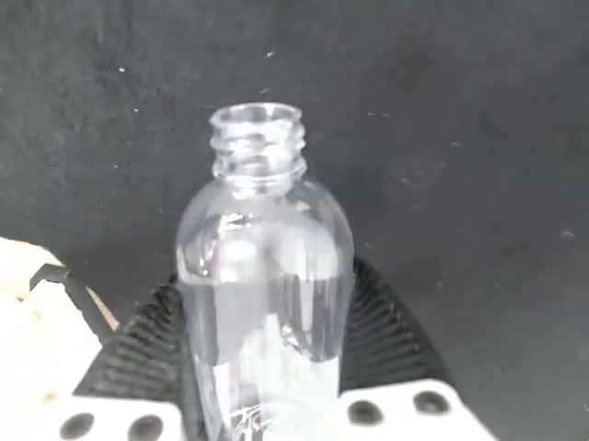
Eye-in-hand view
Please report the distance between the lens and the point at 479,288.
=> ~18.5 cm
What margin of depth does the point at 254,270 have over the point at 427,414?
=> ~2.8 cm
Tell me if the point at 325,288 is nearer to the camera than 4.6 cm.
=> no
